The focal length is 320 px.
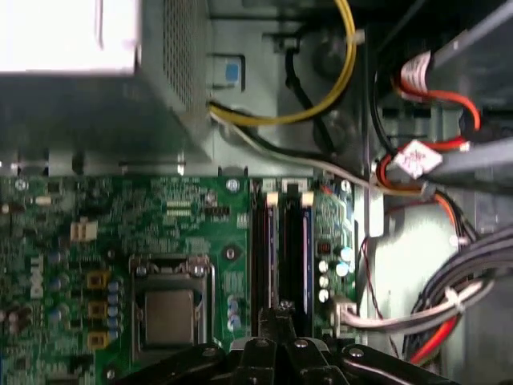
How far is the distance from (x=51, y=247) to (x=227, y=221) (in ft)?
0.368

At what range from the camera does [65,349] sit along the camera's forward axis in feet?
0.645

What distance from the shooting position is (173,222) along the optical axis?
0.202 m

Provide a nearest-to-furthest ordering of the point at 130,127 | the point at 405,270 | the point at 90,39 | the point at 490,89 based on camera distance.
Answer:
the point at 90,39
the point at 130,127
the point at 490,89
the point at 405,270

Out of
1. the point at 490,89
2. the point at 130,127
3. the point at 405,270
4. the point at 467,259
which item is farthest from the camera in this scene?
the point at 405,270

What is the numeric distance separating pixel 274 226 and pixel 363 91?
0.113 meters

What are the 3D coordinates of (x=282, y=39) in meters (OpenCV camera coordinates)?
(0.019, -0.108, 0.217)

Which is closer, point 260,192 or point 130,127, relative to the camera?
point 130,127

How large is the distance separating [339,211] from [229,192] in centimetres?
7.2

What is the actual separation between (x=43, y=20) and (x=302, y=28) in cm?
18.9

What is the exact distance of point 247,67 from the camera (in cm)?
21.6

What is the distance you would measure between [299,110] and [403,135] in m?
0.072

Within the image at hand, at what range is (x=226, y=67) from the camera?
0.705 feet

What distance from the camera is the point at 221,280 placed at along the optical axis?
0.664 feet

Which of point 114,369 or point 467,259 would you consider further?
point 114,369

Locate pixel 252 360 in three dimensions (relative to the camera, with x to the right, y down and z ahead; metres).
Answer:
(-0.001, 0.047, 0.089)

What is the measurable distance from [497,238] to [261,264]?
12.3cm

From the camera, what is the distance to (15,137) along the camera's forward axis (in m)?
0.125

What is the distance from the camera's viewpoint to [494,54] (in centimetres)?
13.5

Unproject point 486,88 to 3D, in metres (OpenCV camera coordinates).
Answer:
(0.130, -0.061, 0.177)

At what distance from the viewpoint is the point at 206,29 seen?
18.1cm

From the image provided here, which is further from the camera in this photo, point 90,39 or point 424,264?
point 424,264

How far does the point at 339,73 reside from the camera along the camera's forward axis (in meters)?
0.218
